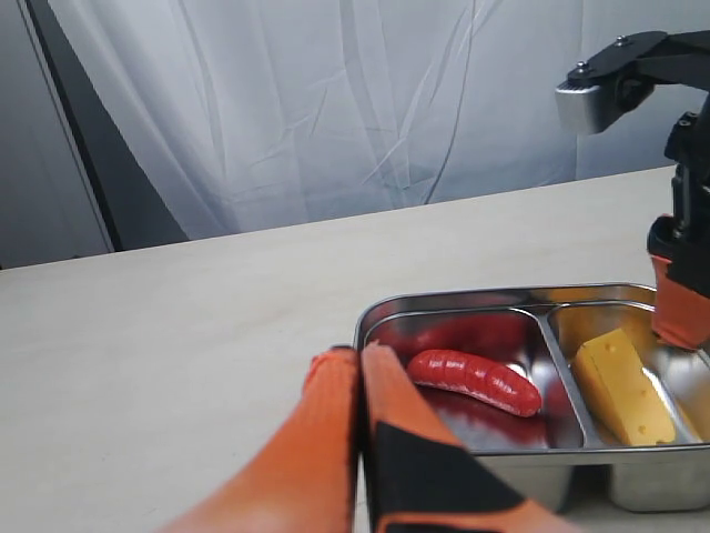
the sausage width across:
2.9 centimeters
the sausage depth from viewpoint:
38.3 centimeters
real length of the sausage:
9.5 centimeters
